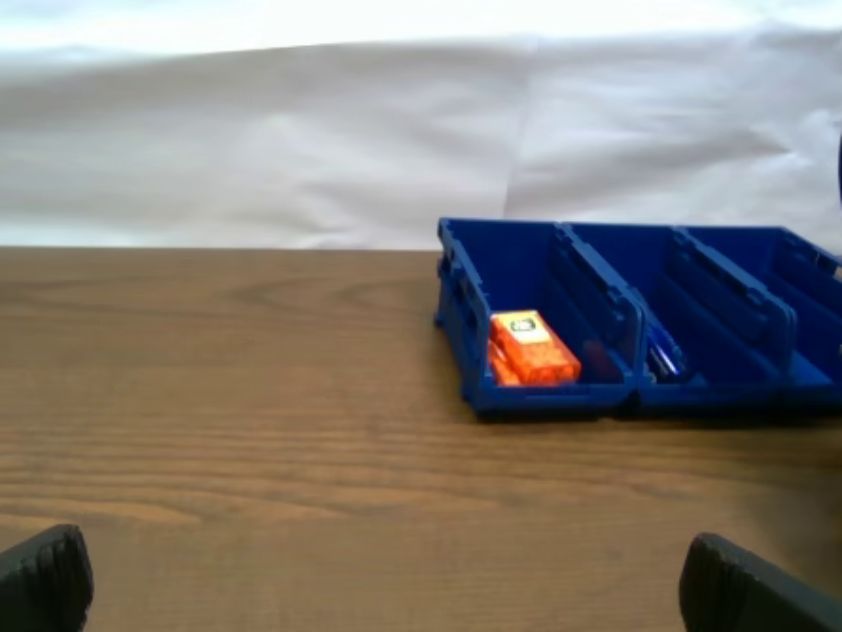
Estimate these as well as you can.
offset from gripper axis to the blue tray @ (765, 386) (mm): 233 to the right, 125 down
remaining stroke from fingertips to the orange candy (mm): 283
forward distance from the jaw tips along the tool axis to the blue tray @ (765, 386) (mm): 280
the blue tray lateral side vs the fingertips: right
